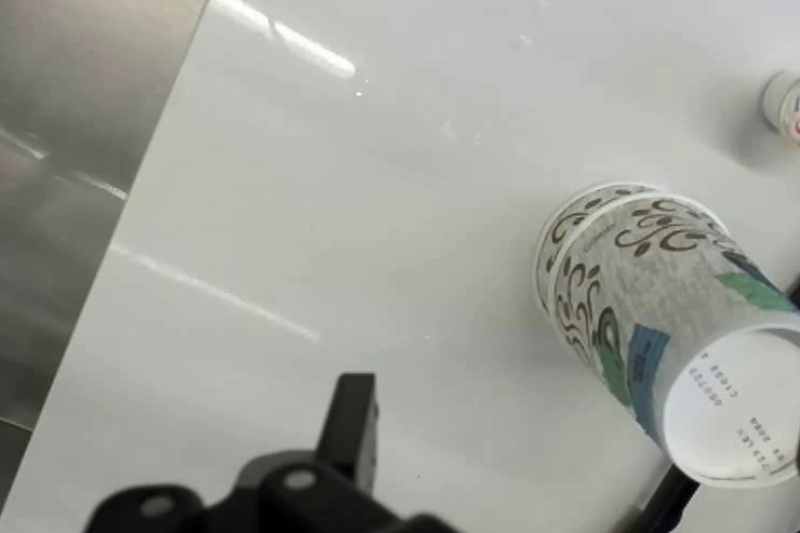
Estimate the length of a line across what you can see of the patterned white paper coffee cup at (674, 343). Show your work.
True size ~ 6.6 cm
Edge pixels: (616, 397), (757, 269)
Size in the image = sqrt((757 - 616)**2 + (397 - 269)**2) = 190 px
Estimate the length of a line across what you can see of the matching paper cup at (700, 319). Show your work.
True size ~ 6.7 cm
Edge pixels: (614, 397), (758, 268)
Size in the image = sqrt((758 - 614)**2 + (397 - 268)**2) = 193 px
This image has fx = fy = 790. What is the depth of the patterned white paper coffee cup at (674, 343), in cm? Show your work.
Distance from the camera = focal length * true size / size in the image = 790 * 6.6 / 190 = 27.4 cm
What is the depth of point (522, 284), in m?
0.39
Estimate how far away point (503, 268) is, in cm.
38.2
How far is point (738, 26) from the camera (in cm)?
34.8
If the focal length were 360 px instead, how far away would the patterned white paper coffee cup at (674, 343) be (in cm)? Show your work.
Distance from the camera = focal length * true size / size in the image = 360 * 6.6 / 190 = 12.5 cm
